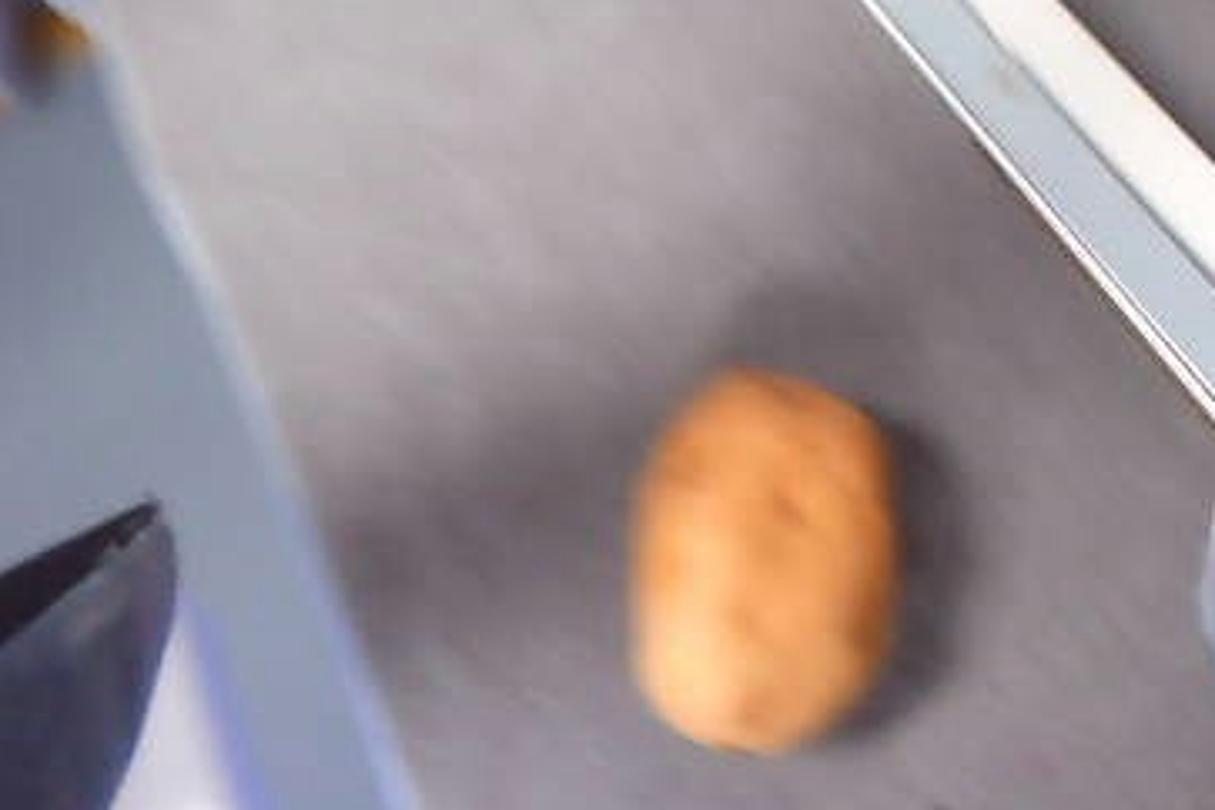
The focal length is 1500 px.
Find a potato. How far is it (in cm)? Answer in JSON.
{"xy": [764, 560], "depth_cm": 35.2}
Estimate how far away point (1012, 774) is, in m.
0.367
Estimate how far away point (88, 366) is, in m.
1.561
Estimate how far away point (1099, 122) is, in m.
0.398
